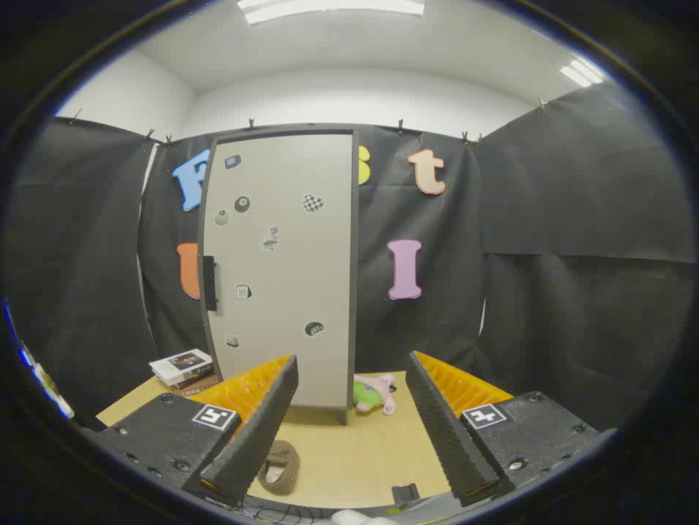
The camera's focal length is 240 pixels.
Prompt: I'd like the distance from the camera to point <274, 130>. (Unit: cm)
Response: 51.3 centimeters

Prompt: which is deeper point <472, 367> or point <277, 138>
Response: point <472, 367>

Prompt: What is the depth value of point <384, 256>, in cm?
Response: 115.3 centimeters

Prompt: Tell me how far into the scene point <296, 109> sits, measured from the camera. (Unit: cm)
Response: 110.2 centimeters

